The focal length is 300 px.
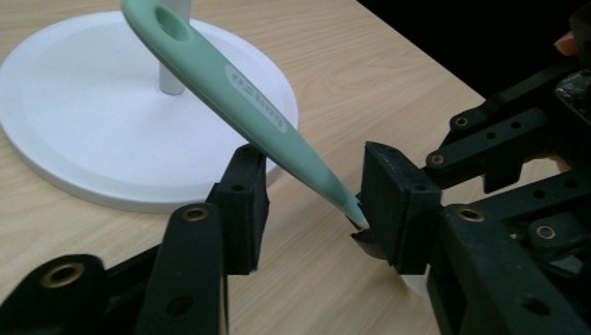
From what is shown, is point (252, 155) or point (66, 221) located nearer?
point (252, 155)

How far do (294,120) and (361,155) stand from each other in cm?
7.1

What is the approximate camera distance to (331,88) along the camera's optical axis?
12.86 inches

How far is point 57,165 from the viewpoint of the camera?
17.2cm

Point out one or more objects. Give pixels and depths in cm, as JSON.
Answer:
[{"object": "green handle", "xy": [237, 98], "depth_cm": 8.5}, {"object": "white round-based utensil stand", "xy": [84, 126], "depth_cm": 19.3}]

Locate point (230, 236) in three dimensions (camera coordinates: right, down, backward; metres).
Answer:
(-0.017, 0.018, -0.081)

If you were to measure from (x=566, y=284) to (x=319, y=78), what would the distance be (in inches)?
11.31

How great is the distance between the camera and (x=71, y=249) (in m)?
0.16

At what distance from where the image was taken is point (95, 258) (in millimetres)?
62

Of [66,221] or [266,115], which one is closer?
[266,115]

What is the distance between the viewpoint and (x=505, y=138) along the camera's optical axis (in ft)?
0.42

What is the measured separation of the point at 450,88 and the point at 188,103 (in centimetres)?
36.2

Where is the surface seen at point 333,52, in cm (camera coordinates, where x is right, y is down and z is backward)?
(4.8, -14.4, -37.7)

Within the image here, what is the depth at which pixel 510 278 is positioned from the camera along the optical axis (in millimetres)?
55

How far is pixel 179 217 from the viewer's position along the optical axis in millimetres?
72

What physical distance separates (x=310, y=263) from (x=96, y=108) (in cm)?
17.8

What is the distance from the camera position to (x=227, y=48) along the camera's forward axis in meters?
0.29

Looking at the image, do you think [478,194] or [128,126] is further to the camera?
[478,194]
